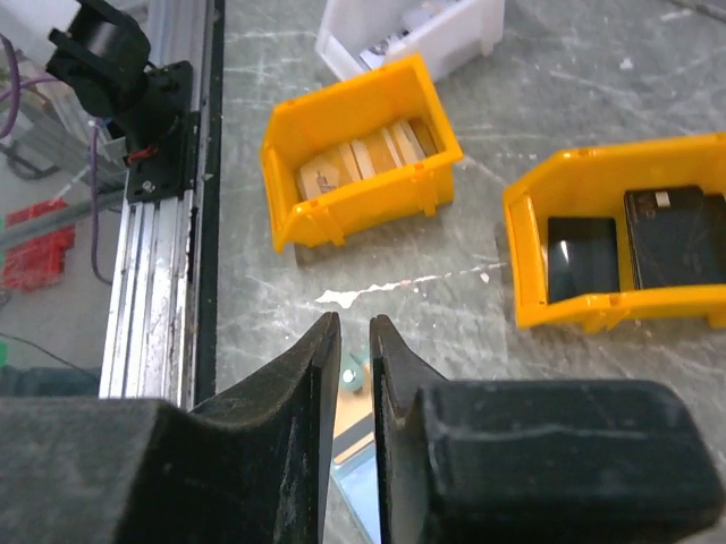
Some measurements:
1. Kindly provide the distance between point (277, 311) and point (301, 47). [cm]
Somewhere around 33.5 cm.
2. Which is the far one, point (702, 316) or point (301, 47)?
Point (301, 47) is the more distant one.
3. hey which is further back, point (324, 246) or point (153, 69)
Point (153, 69), it's more distant.
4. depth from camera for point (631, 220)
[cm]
Estimated at 34.6 cm.
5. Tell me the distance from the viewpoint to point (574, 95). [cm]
Maybe 43.1 cm.
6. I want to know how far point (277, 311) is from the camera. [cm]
Depth: 41.9 cm.
